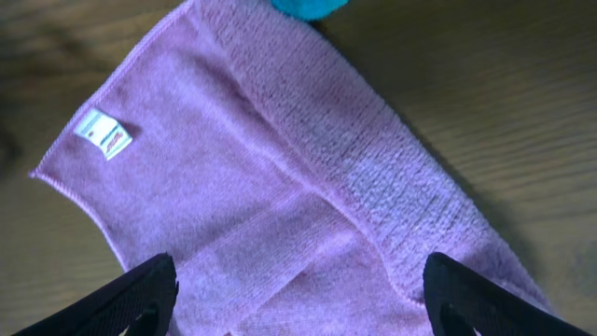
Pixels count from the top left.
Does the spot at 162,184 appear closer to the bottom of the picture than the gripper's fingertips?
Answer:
no
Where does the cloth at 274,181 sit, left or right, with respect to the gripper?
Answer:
left
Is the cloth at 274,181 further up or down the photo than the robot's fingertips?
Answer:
up
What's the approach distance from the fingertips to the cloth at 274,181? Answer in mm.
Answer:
102 mm
